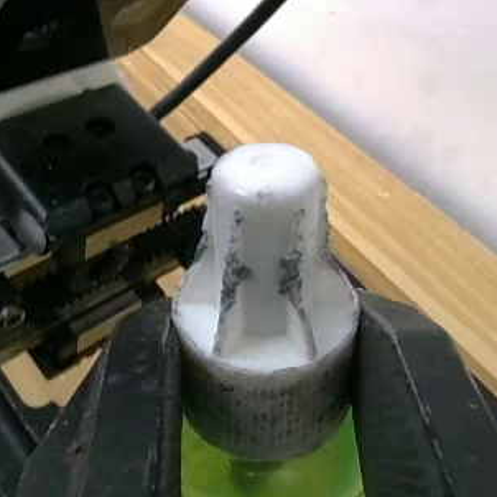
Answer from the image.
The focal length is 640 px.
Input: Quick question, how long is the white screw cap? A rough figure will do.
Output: ~4 centimeters
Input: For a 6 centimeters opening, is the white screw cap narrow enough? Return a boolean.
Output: true
